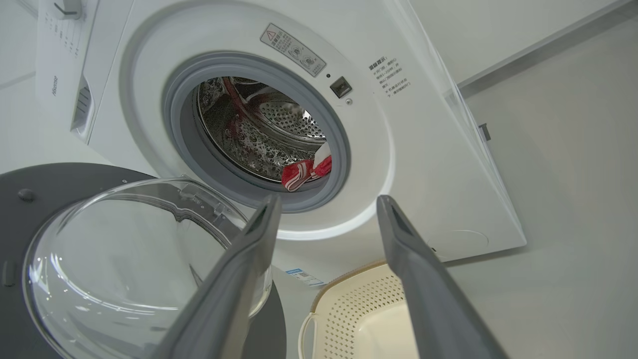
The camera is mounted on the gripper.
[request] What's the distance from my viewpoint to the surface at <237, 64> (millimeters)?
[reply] About 298 millimeters
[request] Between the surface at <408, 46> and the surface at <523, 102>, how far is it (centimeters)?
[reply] About 62.7 centimeters
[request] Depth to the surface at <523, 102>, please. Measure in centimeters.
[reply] About 65.0 centimeters
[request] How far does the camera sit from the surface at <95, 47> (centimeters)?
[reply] About 28.7 centimeters
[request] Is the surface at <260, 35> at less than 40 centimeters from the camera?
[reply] Yes
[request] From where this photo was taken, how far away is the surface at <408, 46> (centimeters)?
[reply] About 23.8 centimeters
